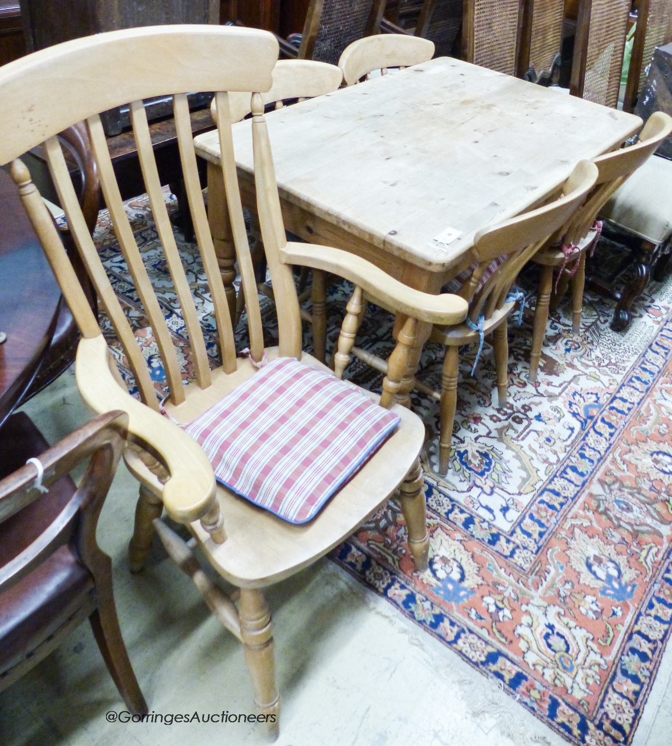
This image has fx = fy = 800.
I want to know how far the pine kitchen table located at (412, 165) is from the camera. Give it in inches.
88.1 in
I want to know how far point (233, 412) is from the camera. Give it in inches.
70.9 in
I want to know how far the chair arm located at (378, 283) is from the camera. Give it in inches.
71.0 in
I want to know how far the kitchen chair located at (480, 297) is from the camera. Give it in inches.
86.0 in
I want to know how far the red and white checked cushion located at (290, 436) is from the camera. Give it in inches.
69.6 in
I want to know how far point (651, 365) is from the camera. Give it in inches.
118.5 in
